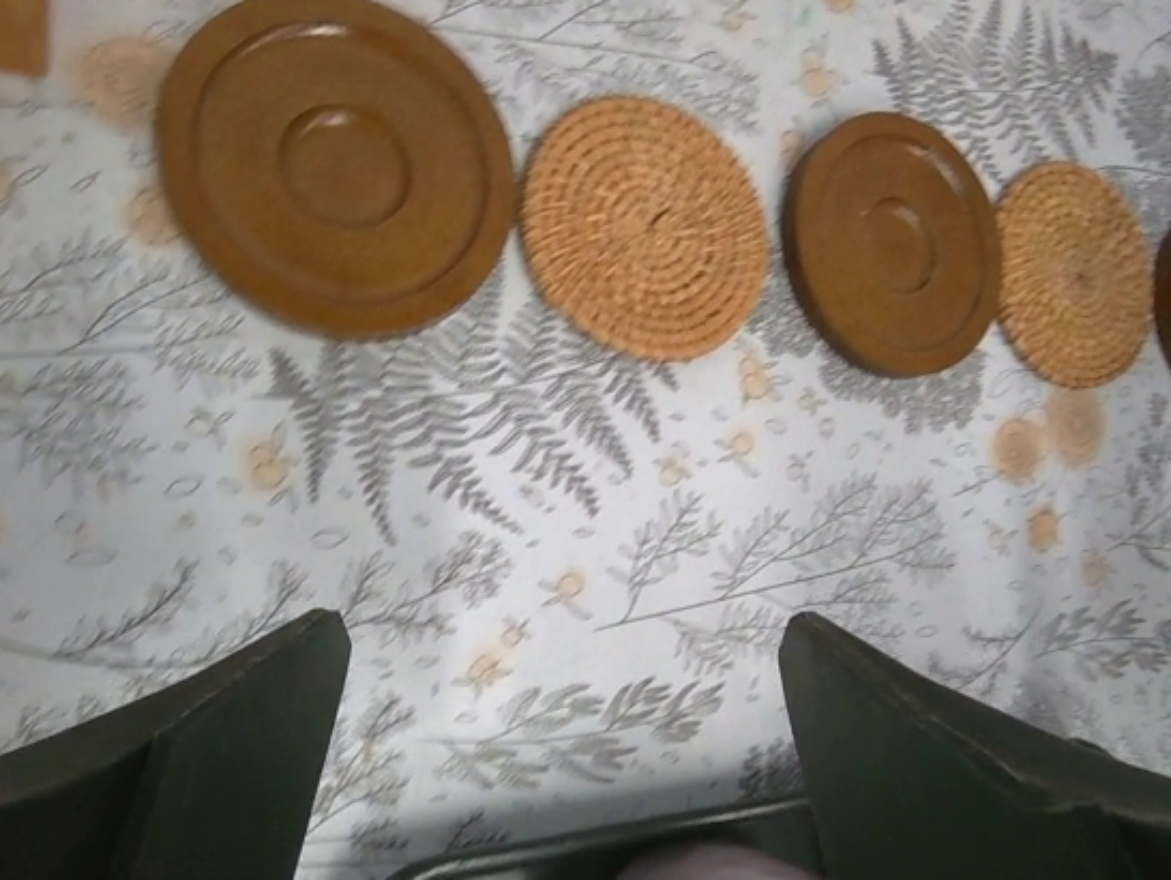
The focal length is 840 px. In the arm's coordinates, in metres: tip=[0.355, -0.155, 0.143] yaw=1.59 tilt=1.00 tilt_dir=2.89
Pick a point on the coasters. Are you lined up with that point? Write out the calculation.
Coasters: pixel (646, 226)
Spot straight below the gripper: (410, 608)
Error right in the picture ≈ 0.082 m
Error up in the picture ≈ 0.137 m
Picture right, in the arm's axes = (cos(yaw), sin(yaw)) = (cos(1.59), sin(1.59)) = (-0.019, 1.000)
Picture up, in the arm's axes = (-sin(yaw), cos(yaw)) = (-1.000, -0.019)
Move = error right × picture right + error up × picture up = 0.082 × (-0.019, 1.000) + 0.137 × (-1.000, -0.019) = (-0.139, 0.079) m
Goal = tip + move = (0.355, -0.155) + (-0.139, 0.079) = (0.216, -0.076) m
Length of the move = √((-0.139)² + 0.079²) = 0.160 m
Lined up (within 0.02 m)? 0.160 ≥ 0.02, so no
